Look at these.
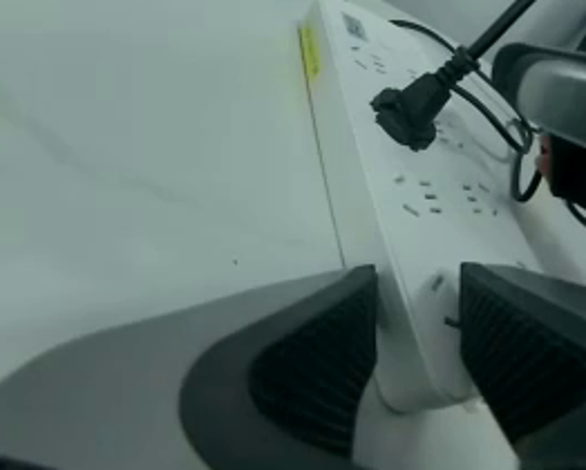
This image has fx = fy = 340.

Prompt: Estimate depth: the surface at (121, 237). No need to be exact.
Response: 12cm

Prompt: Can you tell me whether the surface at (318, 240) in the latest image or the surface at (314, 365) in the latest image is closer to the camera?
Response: The surface at (314, 365) in the latest image

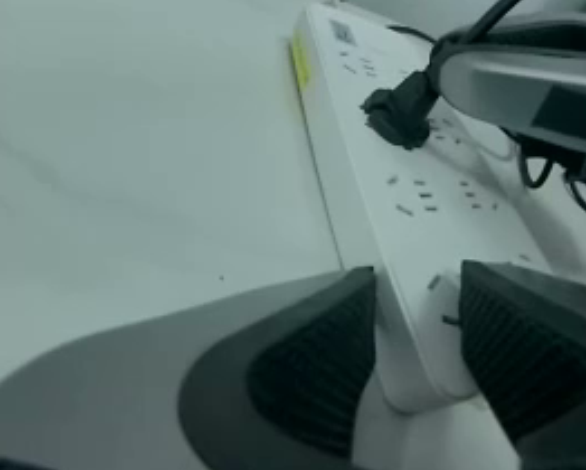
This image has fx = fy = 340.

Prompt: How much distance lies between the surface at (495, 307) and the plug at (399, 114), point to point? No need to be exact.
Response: 9cm

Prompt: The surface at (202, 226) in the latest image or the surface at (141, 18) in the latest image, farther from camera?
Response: The surface at (141, 18) in the latest image

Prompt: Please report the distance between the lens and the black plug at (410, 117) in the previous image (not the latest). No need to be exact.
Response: 13cm

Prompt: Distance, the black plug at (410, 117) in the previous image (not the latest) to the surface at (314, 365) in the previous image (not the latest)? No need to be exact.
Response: 10cm

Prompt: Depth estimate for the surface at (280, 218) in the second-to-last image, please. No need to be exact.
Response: 14cm

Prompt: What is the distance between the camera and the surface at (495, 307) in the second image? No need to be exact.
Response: 9cm

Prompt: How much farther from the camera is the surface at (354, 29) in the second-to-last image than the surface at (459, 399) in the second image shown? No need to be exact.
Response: 5cm

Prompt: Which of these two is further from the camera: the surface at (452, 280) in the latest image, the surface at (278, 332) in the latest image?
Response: The surface at (452, 280) in the latest image

